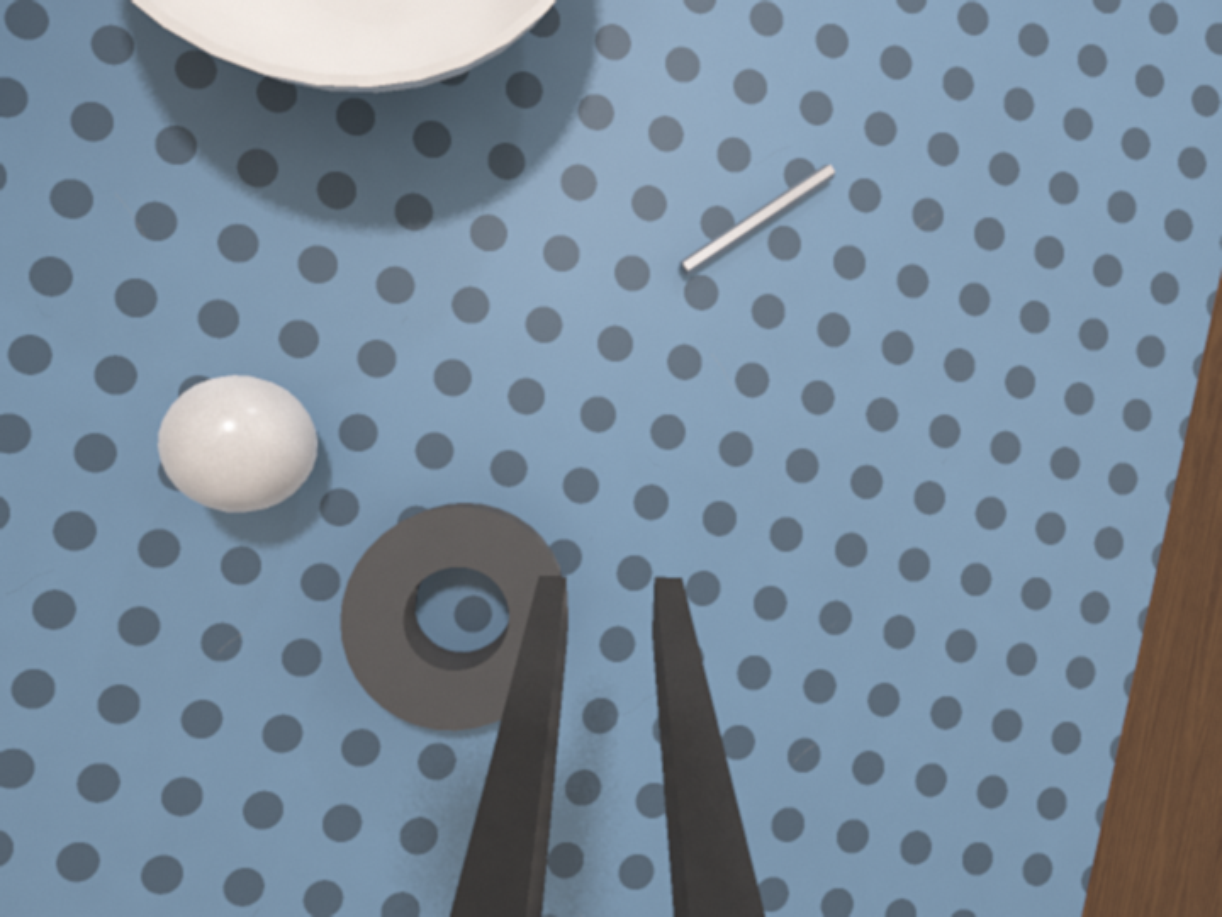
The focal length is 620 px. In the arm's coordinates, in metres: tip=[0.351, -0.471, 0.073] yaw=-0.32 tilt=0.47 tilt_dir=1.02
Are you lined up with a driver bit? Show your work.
Driver bit: at (756, 219)
Spot straight below the gripper: (575, 532)
Error right in the image ≈ 0.061 m
Error up in the image ≈ 0.109 m
Image right, in the arm's axes = (cos(yaw), sin(yaw)) = (cos(-0.32), sin(-0.32)) = (0.949, -0.315)
Image up, in the arm's axes = (-sin(yaw), cos(yaw)) = (0.315, 0.949)
Move = error right * image right + error up * image up = 0.061 * (0.949, -0.315) + 0.109 * (0.315, 0.949) = (0.092, 0.084) m
Goal = tip + move = (0.351, -0.471) + (0.092, 0.084) = (0.443, -0.387) m
Distance to move = sqrt(0.092^2 + 0.084^2) = 0.125 m
Lined up (within 0.02 m)? 0.125 >= 0.02, so no
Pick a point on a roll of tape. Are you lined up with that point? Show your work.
Roll of tape: at (397, 634)
Spot straight below the gripper: (575, 532)
Error right in the image ≈ -0.055 m
Error up in the image ≈ -0.029 m
Image right, in the arm's axes = (cos(yaw), sin(yaw)) = (cos(-0.32), sin(-0.32)) = (0.949, -0.315)
Image up, in the arm's axes = (-sin(yaw), cos(yaw)) = (0.315, 0.949)
Move = error right * image right + error up * image up = -0.055 * (0.949, -0.315) + (-0.029) * (0.315, 0.949) = (-0.061, -0.010) m
Goal = tip + move = (0.351, -0.471) + (-0.061, -0.010) = (0.290, -0.481) m
Distance to move = sqrt((-0.061)^2 + (-0.010)^2) = 0.062 m
Lined up (within 0.02 m)? 0.062 >= 0.02, so no
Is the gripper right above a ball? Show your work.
Ball: at (238, 444)
Spot straight below the gripper: (575, 532)
Error right in the image ≈ -0.093 m
Error up in the image ≈ 0.028 m
Image right, in the arm's axes = (cos(yaw), sin(yaw)) = (cos(-0.32), sin(-0.32)) = (0.949, -0.315)
Image up, in the arm's axes = (-sin(yaw), cos(yaw)) = (0.315, 0.949)
Move = error right * image right + error up * image up = -0.093 * (0.949, -0.315) + 0.028 * (0.315, 0.949) = (-0.079, 0.056) m
Goal = tip + move = (0.351, -0.471) + (-0.079, 0.056) = (0.272, -0.415) m
Distance to move = sqrt((-0.079)^2 + 0.056^2) = 0.097 m
Lined up (within 0.02 m)? 0.097 >= 0.02, so no
